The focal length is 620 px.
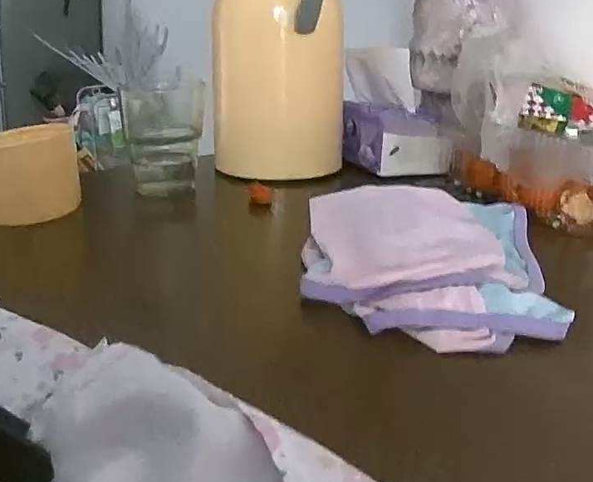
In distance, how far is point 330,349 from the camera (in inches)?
13.42

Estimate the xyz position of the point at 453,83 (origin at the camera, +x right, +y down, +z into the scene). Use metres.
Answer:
(0.163, -0.171, 0.633)

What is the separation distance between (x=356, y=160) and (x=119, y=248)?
0.323 meters

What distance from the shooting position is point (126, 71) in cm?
238.1

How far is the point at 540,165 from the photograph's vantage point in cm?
52.9

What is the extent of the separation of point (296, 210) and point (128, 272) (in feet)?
0.609

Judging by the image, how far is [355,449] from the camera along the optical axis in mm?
260

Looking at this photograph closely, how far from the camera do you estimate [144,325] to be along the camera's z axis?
36.3 centimetres

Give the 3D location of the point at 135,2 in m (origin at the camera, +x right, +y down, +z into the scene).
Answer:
(-0.630, -0.981, 2.330)

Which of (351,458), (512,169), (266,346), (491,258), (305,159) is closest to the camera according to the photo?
(351,458)

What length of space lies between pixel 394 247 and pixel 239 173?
283 millimetres

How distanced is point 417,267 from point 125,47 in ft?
7.785

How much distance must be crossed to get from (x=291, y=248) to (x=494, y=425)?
24.1 cm

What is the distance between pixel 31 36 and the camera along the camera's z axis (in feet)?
8.932

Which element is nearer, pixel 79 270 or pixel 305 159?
pixel 79 270

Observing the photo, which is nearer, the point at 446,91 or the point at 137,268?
the point at 137,268

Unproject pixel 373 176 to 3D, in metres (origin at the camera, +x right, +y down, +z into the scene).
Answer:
(0.085, -0.073, 0.689)

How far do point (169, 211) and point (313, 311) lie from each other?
233mm

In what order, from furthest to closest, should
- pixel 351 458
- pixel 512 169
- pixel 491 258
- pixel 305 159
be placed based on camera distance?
pixel 305 159
pixel 512 169
pixel 491 258
pixel 351 458

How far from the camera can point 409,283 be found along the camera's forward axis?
37.6 centimetres

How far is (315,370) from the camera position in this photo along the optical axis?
0.320 m

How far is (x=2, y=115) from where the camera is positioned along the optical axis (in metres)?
2.775

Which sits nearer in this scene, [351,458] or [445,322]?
[351,458]
